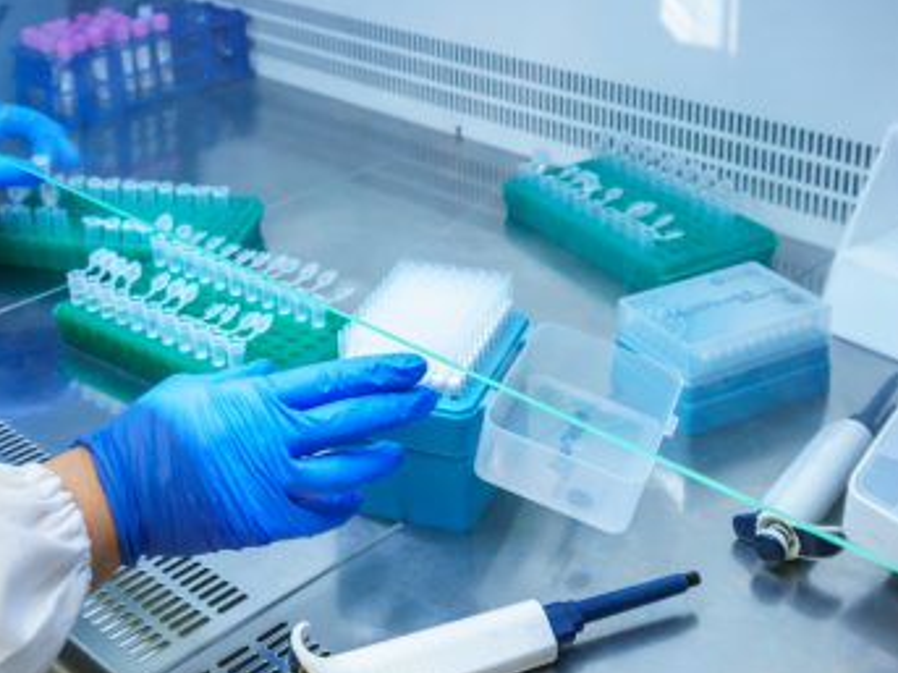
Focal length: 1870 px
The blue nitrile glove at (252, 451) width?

9.2 centimeters

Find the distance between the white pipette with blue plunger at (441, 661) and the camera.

98.5 centimeters

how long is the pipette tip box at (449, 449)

13.7 centimeters

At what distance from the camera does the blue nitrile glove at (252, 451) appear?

98.3 centimeters

